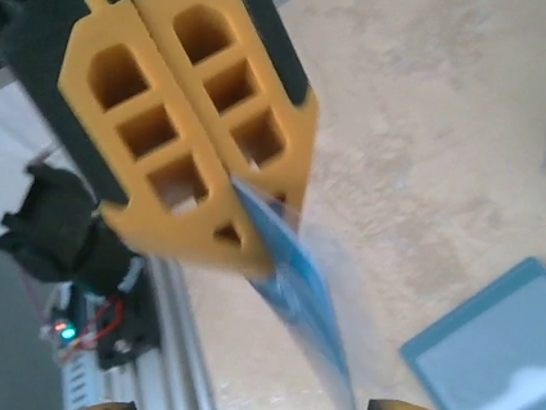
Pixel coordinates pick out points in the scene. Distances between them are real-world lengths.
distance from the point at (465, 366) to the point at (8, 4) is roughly 308 mm
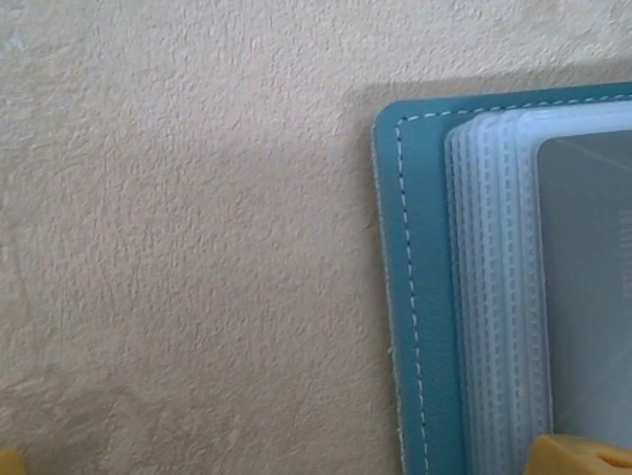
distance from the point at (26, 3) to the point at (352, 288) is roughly 74 mm
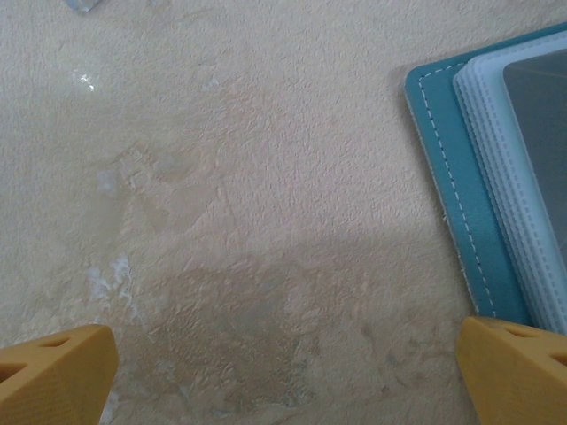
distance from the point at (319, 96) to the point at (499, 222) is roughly 61 mm
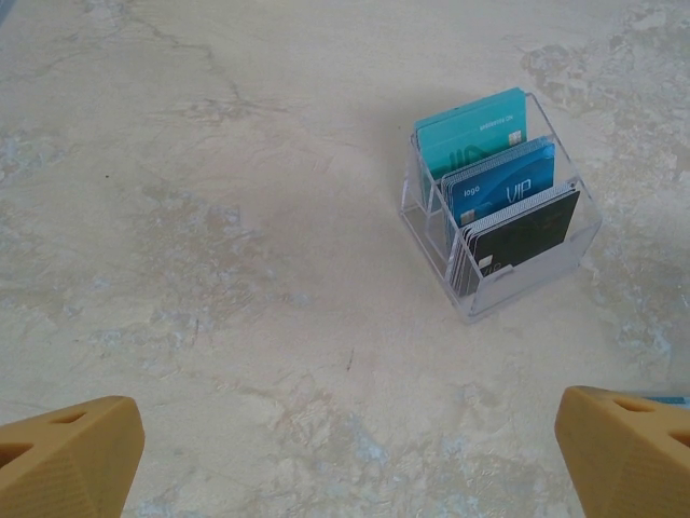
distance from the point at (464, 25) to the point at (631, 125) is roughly 179 mm
